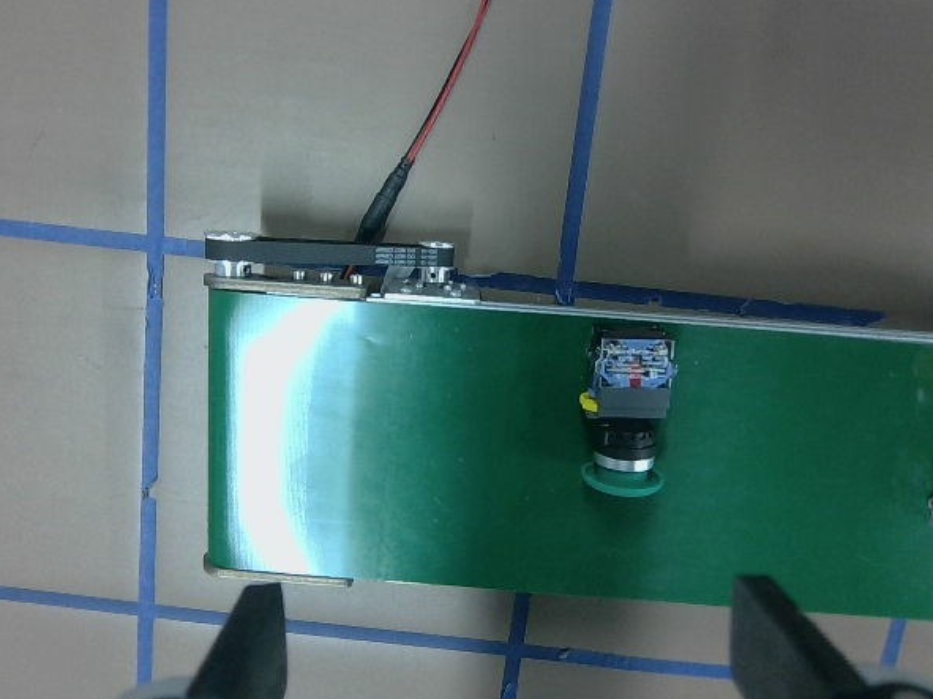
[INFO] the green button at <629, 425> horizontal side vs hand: right
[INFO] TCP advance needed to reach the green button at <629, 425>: 20 cm
